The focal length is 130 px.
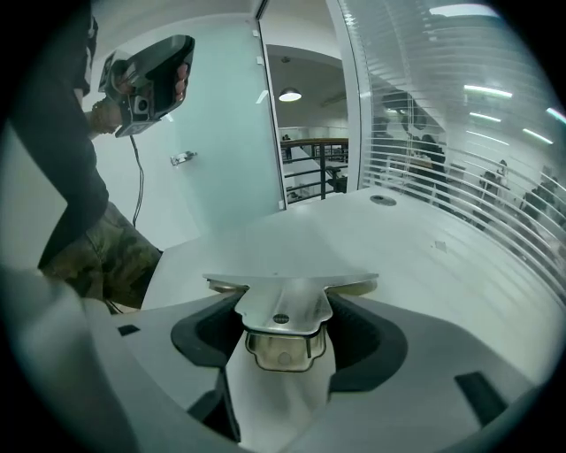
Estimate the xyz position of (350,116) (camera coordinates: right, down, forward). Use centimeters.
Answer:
(23.4, -39.5, 36.3)

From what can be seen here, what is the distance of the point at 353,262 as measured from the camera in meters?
0.149

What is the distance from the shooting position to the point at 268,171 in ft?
3.970

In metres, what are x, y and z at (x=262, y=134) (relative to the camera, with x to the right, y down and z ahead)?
(-0.197, -0.832, 1.033)

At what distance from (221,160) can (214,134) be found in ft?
0.745

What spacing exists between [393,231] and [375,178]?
297 millimetres

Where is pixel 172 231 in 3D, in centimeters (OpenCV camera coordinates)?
(-103.7, 3.2, 103.1)

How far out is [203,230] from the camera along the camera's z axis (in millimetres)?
1184

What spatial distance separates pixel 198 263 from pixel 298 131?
18.887 feet

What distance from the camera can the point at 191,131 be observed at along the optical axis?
2.570 ft

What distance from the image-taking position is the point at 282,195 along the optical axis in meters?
1.379

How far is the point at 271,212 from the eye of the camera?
143.5cm

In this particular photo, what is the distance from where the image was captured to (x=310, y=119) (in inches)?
167.08

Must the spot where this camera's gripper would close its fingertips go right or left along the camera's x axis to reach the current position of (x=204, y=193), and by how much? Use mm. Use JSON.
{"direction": "left", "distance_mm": 684}

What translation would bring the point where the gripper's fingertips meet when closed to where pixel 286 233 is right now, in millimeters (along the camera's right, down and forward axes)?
(11, -45, 103)

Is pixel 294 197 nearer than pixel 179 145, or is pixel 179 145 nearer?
pixel 179 145

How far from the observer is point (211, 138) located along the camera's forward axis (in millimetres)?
878

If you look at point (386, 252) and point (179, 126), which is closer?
point (386, 252)

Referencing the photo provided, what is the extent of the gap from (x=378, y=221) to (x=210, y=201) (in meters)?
1.230

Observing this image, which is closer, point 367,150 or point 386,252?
point 386,252

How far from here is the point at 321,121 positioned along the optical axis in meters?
4.380

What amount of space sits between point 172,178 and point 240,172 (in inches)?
22.83

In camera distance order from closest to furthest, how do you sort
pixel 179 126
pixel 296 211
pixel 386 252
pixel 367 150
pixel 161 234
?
pixel 386 252, pixel 296 211, pixel 367 150, pixel 179 126, pixel 161 234

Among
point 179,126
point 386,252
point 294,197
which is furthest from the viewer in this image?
point 294,197

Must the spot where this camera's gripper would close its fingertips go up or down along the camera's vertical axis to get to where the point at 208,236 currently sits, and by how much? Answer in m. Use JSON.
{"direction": "up", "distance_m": 0.035}

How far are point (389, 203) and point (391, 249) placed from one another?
176 mm

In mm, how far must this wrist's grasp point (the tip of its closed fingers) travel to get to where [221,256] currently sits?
117
